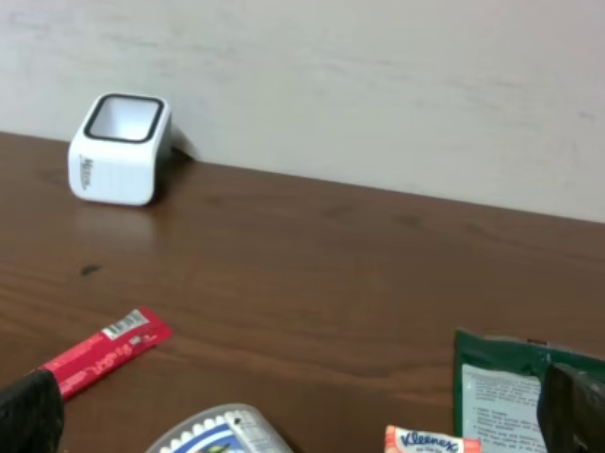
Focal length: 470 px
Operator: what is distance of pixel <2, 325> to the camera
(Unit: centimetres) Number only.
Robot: 32.8
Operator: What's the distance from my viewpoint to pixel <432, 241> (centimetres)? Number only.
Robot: 51.7
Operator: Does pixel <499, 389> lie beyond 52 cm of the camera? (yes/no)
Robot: No.
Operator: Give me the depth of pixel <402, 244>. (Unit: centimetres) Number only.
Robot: 50.3
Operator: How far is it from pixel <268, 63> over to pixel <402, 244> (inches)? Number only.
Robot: 10.5
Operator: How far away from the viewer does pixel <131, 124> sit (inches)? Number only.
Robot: 20.2
